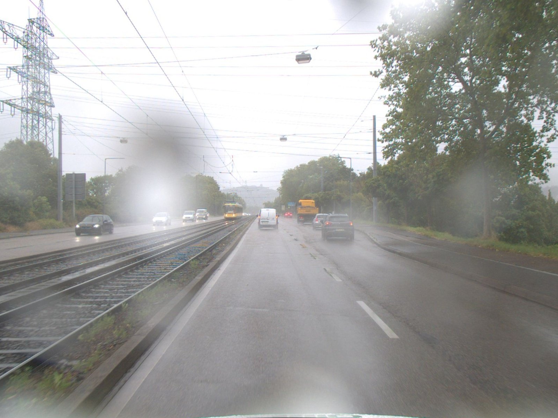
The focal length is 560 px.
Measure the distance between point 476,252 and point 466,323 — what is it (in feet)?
42.4

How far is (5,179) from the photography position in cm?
5552

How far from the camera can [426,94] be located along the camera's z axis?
22679 mm

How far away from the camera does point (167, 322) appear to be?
301 inches

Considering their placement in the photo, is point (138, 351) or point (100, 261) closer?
point (138, 351)

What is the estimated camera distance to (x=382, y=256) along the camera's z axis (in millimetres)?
22077

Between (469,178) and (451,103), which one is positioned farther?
(469,178)

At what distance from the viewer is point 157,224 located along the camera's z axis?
239 feet

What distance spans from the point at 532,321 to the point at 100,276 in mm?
10919

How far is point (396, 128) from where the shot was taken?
2580 cm

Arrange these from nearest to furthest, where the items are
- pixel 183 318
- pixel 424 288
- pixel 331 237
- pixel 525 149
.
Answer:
pixel 183 318, pixel 424 288, pixel 525 149, pixel 331 237

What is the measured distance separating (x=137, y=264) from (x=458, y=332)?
1385 centimetres

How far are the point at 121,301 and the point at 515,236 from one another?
1624 inches

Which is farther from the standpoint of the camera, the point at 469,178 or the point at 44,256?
the point at 469,178

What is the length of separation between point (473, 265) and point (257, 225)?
32647 millimetres

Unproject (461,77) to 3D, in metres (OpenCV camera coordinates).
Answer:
(7.51, -5.14, 23.00)

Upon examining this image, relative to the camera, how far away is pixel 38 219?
189ft

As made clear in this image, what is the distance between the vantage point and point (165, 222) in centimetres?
7304

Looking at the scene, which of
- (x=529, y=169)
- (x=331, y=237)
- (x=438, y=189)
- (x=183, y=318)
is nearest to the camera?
(x=183, y=318)

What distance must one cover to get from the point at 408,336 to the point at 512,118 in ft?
63.4

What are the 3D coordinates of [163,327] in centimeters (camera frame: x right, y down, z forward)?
(-150, 146, 730)

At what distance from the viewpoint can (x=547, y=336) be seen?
729 cm

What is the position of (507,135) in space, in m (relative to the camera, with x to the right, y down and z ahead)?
(8.89, -2.71, 21.70)
